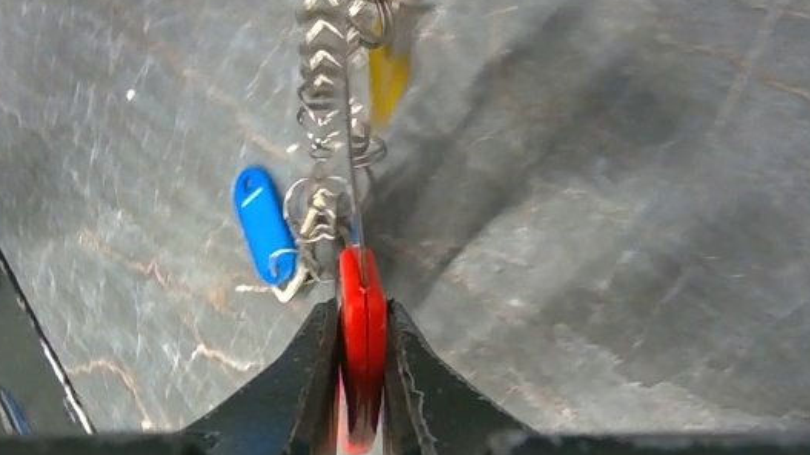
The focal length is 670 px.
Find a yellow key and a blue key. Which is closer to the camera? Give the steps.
Yellow key: at (389, 77), depth ≈ 21.7 cm
Blue key: at (260, 225), depth ≈ 26.0 cm
Depths: 21.7 < 26.0
Closer: yellow key
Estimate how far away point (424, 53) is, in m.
0.212
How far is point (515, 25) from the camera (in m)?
0.193
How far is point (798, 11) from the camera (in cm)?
15.2
